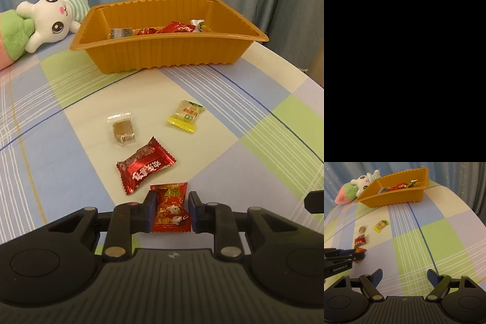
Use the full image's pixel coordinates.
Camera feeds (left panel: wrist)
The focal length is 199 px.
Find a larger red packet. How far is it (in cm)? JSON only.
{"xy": [145, 165], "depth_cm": 17.7}
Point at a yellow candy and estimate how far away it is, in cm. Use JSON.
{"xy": [185, 116], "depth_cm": 21.6}
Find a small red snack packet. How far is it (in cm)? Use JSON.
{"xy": [171, 209], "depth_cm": 14.7}
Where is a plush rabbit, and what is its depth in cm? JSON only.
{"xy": [49, 19], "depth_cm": 28.8}
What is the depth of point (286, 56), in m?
1.014
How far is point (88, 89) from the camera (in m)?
0.251
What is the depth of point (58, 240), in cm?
6.0
